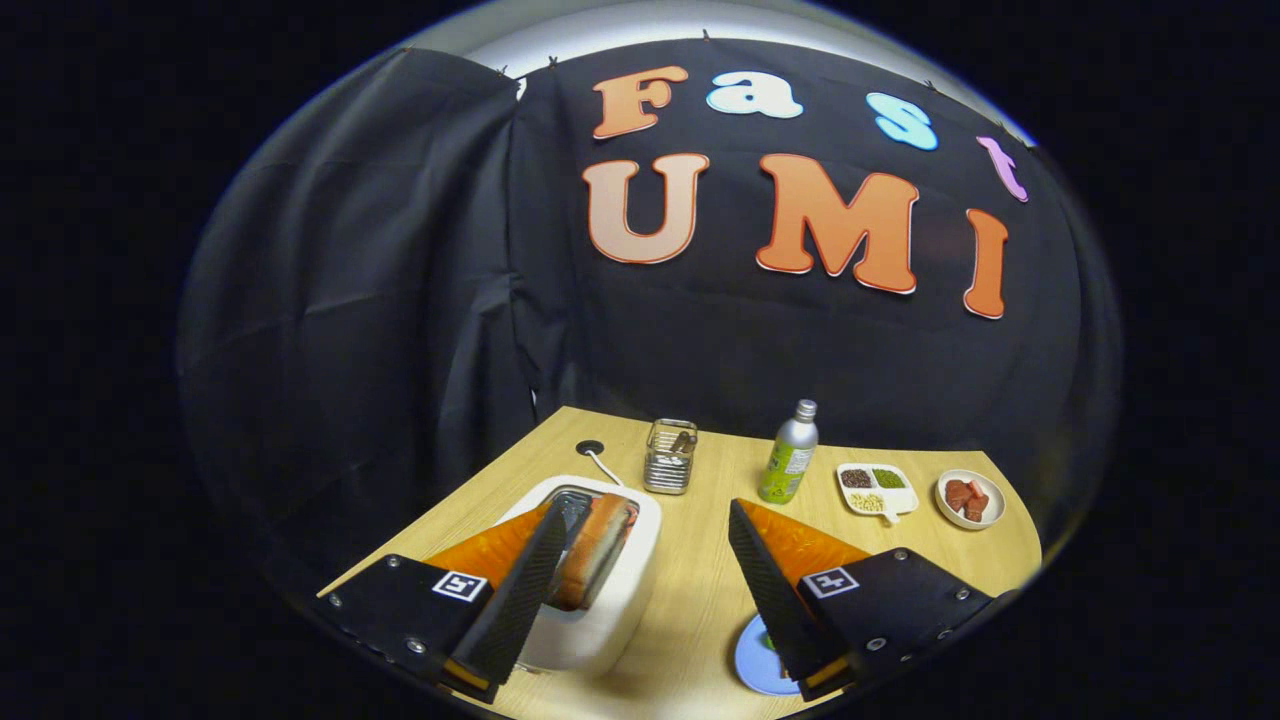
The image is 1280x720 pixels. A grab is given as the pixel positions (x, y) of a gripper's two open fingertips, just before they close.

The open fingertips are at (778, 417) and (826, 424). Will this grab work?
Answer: Yes

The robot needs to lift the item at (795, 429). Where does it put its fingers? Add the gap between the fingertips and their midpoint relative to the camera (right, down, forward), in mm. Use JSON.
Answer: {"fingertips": [[782, 418], [822, 424]], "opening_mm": 61, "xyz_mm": [217, 78, 418]}

